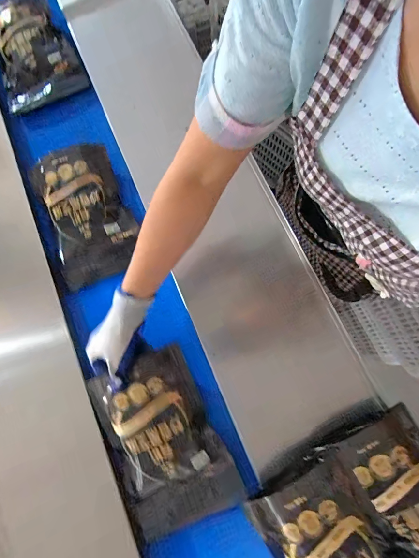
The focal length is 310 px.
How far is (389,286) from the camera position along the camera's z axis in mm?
359

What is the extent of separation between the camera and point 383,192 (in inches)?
9.55

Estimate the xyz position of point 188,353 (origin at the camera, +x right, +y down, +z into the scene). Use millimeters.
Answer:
(-34, 122, 508)

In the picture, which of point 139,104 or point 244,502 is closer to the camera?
point 244,502

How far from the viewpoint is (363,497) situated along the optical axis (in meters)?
0.41

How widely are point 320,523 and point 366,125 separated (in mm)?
454

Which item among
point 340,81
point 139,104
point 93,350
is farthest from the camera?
point 139,104

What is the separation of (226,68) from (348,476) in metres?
0.49

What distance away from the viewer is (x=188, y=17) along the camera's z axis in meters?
1.22

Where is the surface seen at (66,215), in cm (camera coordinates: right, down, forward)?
(-26.0, -11.5, 56.7)

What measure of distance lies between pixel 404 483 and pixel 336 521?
0.334 feet

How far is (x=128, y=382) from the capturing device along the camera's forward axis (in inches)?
18.43

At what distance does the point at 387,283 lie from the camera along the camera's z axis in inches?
13.94

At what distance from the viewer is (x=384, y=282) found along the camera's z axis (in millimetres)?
362

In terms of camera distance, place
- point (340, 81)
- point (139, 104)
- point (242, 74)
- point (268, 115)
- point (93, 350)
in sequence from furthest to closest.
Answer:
point (139, 104), point (93, 350), point (268, 115), point (242, 74), point (340, 81)

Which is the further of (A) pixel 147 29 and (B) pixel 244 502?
(A) pixel 147 29

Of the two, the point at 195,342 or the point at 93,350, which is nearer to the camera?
the point at 93,350

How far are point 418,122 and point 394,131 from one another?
16 mm

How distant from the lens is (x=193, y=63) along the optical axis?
3.575ft

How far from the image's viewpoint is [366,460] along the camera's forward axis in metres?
0.42

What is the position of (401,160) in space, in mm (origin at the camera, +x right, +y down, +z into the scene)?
(133, -82, 215)

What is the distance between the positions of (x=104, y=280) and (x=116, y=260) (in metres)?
0.04

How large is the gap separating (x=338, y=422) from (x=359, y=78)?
1.552 feet
